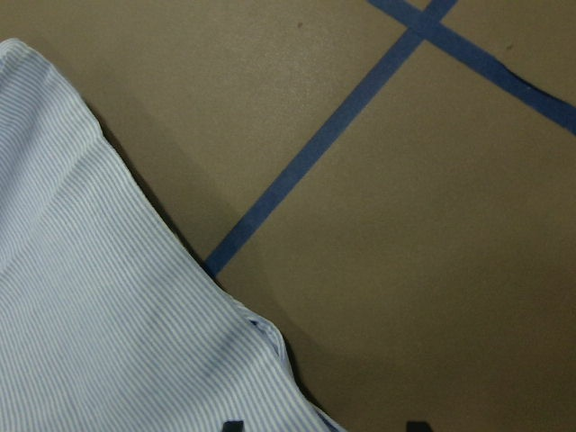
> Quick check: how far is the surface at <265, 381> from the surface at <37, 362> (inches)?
approx. 5.1 in
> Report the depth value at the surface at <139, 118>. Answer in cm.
approx. 23.4 cm
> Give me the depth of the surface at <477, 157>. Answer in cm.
approx. 18.0 cm
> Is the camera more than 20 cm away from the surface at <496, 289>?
no
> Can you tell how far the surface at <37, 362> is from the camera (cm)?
approx. 22.0 cm
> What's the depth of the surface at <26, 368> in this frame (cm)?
approx. 22.1 cm
